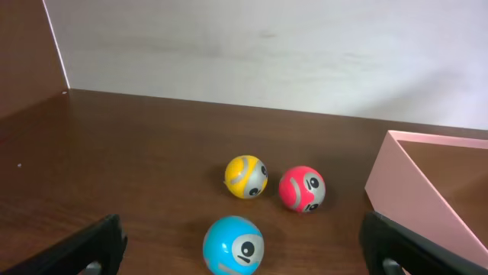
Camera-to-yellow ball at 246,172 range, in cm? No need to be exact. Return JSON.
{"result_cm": 32}
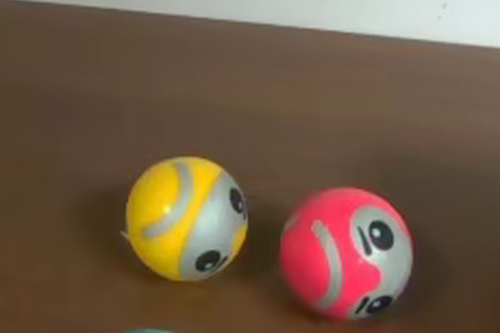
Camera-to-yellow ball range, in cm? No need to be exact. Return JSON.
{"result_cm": 32}
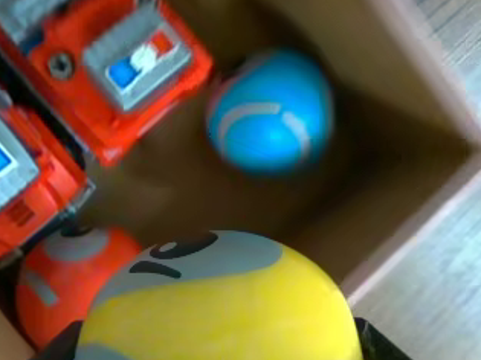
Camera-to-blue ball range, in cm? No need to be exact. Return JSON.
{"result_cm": 20}
